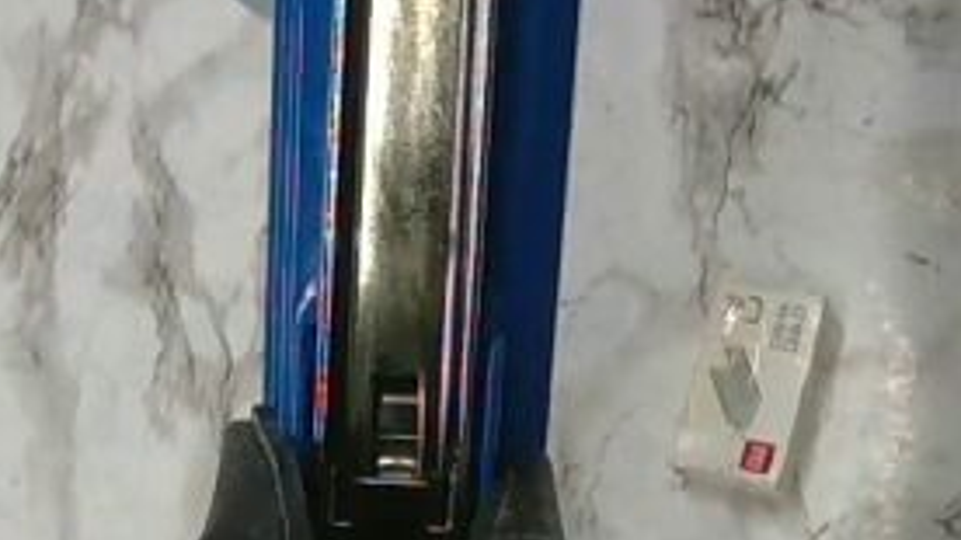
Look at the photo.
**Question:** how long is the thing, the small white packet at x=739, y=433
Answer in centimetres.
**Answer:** 5.4 centimetres.

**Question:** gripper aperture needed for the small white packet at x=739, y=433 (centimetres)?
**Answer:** 3.1 centimetres.

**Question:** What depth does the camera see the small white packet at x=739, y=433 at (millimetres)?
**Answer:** 360 millimetres.

